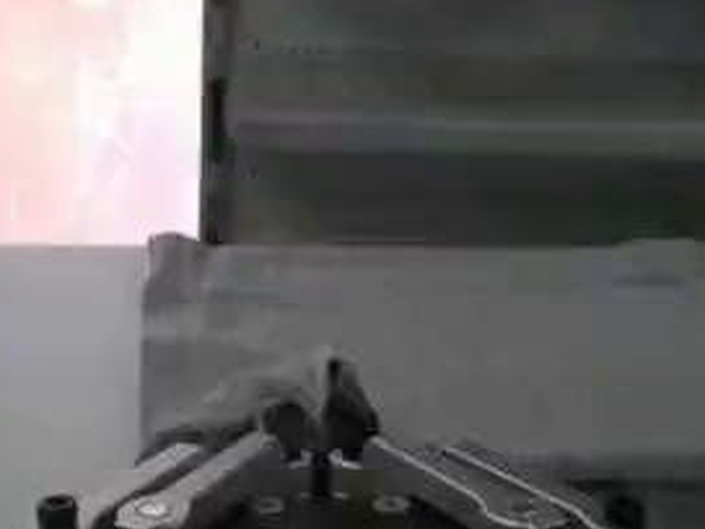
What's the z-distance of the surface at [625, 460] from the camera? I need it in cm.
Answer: 33.0
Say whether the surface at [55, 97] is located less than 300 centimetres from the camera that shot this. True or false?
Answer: True.
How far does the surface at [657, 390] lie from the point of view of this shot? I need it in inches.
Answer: 15.0
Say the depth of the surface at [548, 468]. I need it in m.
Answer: 0.325
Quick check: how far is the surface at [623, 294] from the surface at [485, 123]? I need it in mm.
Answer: 623
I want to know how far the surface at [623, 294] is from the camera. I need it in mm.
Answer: 467
